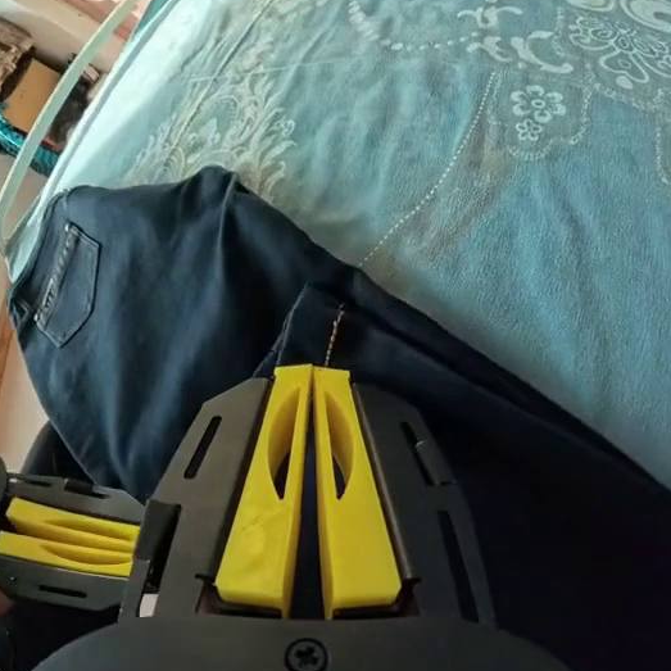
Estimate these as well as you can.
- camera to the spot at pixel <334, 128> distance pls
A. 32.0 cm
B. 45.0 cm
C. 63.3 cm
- A. 32.0 cm
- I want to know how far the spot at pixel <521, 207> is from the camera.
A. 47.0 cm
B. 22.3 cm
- B. 22.3 cm
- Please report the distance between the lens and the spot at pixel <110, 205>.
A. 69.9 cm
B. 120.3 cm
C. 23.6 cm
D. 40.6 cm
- D. 40.6 cm
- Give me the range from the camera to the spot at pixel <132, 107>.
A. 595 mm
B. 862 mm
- A. 595 mm
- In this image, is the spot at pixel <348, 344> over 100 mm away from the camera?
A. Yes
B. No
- A. Yes
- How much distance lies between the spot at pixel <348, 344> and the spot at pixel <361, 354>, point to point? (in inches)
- 0.4 in.
